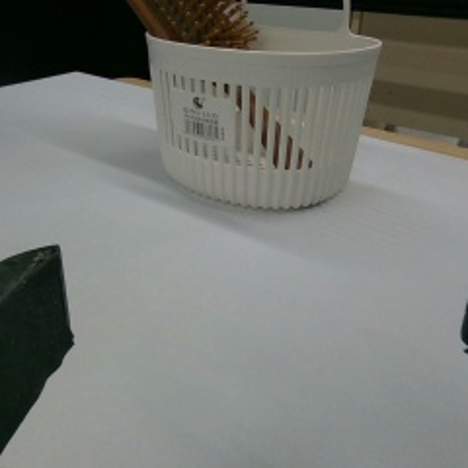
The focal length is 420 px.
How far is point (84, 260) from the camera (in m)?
0.239
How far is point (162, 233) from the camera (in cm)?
26.6
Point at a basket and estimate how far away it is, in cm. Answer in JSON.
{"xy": [260, 108], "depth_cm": 25.0}
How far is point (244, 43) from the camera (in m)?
0.316
